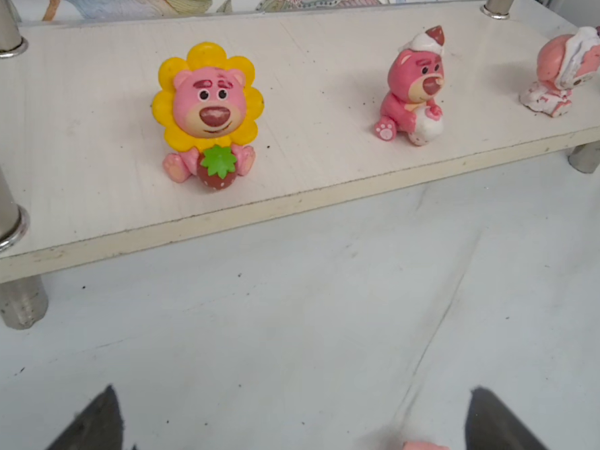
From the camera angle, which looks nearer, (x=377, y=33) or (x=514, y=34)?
(x=377, y=33)

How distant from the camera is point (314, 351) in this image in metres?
0.274

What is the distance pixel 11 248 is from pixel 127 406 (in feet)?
0.302

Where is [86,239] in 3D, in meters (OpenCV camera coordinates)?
(-0.101, 0.005, 0.217)

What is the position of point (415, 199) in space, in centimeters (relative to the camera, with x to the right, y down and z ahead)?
(9.2, -2.1, 36.5)

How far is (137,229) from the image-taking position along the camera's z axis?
0.739 feet

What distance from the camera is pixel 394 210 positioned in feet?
1.162

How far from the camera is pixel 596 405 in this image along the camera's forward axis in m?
0.280

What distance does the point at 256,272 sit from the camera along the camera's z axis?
0.300 meters

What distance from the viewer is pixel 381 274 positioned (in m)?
0.314

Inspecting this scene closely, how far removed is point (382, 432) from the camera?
0.252 meters

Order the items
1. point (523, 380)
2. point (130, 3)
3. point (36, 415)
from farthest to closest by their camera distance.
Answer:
point (130, 3), point (523, 380), point (36, 415)

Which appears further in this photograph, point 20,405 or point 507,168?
point 507,168

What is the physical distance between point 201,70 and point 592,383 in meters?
0.285

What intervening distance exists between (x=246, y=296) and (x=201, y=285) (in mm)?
29

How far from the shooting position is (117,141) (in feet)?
0.852

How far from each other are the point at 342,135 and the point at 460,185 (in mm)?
142

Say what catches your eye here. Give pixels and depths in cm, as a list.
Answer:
- dark pink bear (415, 89): 27.1 cm
- yellow-maned toy (209, 118): 21.7 cm
- round pink-and-white toy (562, 67): 31.1 cm
